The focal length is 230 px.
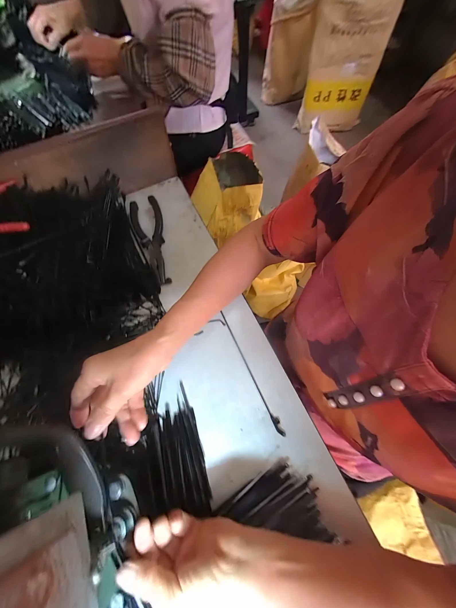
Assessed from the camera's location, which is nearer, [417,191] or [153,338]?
[417,191]

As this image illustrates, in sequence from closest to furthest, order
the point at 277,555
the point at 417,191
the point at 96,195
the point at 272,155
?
the point at 417,191 → the point at 277,555 → the point at 96,195 → the point at 272,155

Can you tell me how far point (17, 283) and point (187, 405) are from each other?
0.871 ft

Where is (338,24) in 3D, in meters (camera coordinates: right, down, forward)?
(0.565, -1.433, 1.175)

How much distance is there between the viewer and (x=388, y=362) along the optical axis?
0.646ft

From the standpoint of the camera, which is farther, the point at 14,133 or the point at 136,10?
the point at 136,10

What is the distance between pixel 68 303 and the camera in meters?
0.311

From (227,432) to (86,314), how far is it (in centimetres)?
24.7

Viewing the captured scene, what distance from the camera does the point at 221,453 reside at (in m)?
0.283

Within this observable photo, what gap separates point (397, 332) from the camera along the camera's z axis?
0.604ft

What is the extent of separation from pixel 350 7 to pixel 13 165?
69.61 inches

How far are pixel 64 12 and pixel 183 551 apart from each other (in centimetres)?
122.6

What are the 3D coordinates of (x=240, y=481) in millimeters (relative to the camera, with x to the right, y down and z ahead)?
(15, 209, 269)

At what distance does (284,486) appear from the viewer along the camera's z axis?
0.264 meters

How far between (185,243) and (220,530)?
0.388m

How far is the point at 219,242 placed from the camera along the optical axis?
0.581 m

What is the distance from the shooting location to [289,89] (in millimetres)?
1699

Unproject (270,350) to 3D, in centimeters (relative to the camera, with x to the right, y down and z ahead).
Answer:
(6.2, 6.7, 33.4)

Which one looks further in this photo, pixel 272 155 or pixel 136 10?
pixel 272 155

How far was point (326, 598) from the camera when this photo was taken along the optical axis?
176 millimetres

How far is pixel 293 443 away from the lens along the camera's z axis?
0.931 feet

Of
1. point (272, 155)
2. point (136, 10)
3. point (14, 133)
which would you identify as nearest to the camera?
point (14, 133)

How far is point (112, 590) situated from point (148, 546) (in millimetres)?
108
